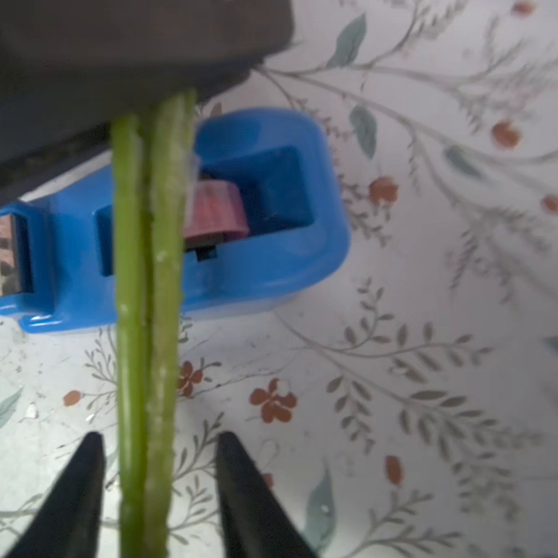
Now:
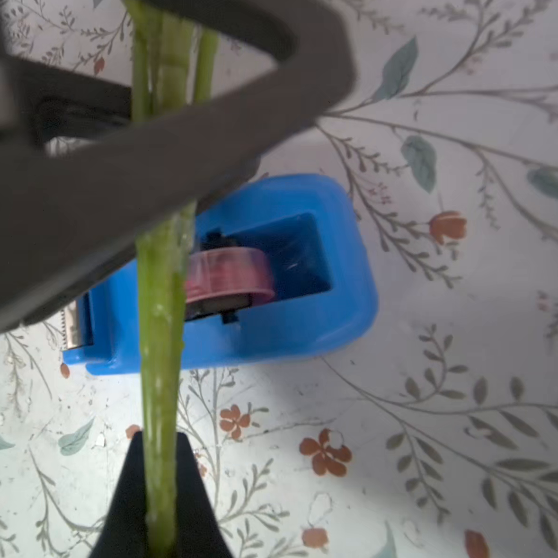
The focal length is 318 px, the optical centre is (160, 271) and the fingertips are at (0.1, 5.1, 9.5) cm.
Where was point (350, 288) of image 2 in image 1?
[327, 225]
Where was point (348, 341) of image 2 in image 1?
[321, 279]
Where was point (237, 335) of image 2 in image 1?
[209, 274]
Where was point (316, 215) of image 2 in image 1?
[298, 148]
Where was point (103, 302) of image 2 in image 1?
[46, 245]
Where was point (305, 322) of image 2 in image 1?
[282, 258]
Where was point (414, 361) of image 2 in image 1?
[352, 311]
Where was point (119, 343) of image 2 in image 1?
[65, 293]
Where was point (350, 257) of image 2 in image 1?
[327, 194]
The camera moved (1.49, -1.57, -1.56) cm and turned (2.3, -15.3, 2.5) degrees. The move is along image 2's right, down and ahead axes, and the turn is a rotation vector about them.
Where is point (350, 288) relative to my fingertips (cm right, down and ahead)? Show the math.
Same point in image 1: (327, 225)
Lens distortion: small
Without the rotation = (327, 225) rotated by (-2.3, 15.3, -2.5) degrees = (452, 219)
Parallax in x = 452 - 350 = 102 px
Pixels from centre = 452 - 160 = 292 px
Depth = (focal length * move right - pixels from centre * move ahead) / parallax = (318 * 1.49 - 292 * (-1.56)) / 102 = (473.82 - (-455.52)) / 102 = 929.34 / 102 = 9.1 cm
Right of the camera = (x - centre x) * depth / focal length = (350 - 160) * 9.1 / 318 = 5.4 cm
Down from the camera = (y - centre y) * depth / focal length = (288 - 271) * 9.1 / 318 = 0.5 cm
Offset = (right, down, depth) - fingertips = (5.4, 0.5, 9.1) - (0.1, 5.1, 9.5) = (5.3, -4.6, -0.4) cm
Would closing now pinch that exact spot? no
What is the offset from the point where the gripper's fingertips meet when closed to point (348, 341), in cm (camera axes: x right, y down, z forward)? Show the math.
Same point in image 1: (321, 279)
Lens distortion: small
Without the rotation = (321, 279) rotated by (-2.3, 15.3, -2.5) degrees = (449, 284)
Parallax in x = 449 - 348 = 101 px
Pixels from centre = 449 - 160 = 289 px
Depth = (focal length * move right - pixels from centre * move ahead) / parallax = (318 * 1.49 - 289 * (-1.56)) / 101 = (473.82 - (-450.84)) / 101 = 924.66 / 101 = 9.2 cm
Right of the camera = (x - centre x) * depth / focal length = (348 - 160) * 9.2 / 318 = 5.4 cm
Down from the camera = (y - centre y) * depth / focal length = (341 - 271) * 9.2 / 318 = 2.0 cm
Offset = (right, down, depth) - fingertips = (5.4, 2.0, 9.2) - (0.1, 5.1, 9.5) = (5.3, -3.1, -0.3) cm
Would closing now pinch that exact spot? no
